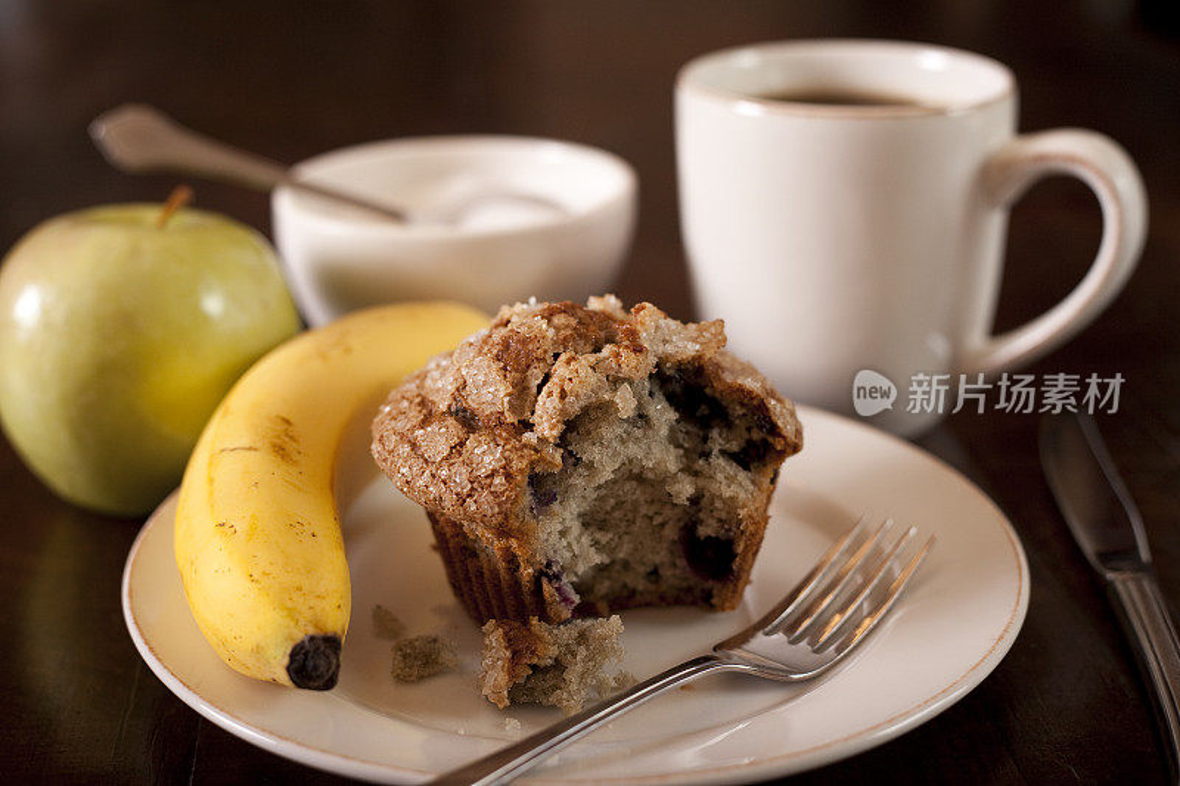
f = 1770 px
Query: Depth comparison between the yellow banana located at (291,491) and the spoon handle in bowl located at (196,157): which is farther?
Result: spoon handle in bowl
Query: What distance is the white coffee mug located at (875,213) from the camera at in centimetres? Just the number.
Result: 44.0
Query: How far would I have to move to get from the blueberry muffin located at (590,462) to the spoon handle in bowl located at (196,157) in a straight line in centimetres? Just the number.
Result: 19.1
Query: Depth estimate for the blueberry muffin located at (590,462), please. (Unit: centimetres) Just the number.
Result: 36.8
Query: From the camera, how far is the white bowl located at (455,251) in centimetres? Just the number.
Result: 46.8
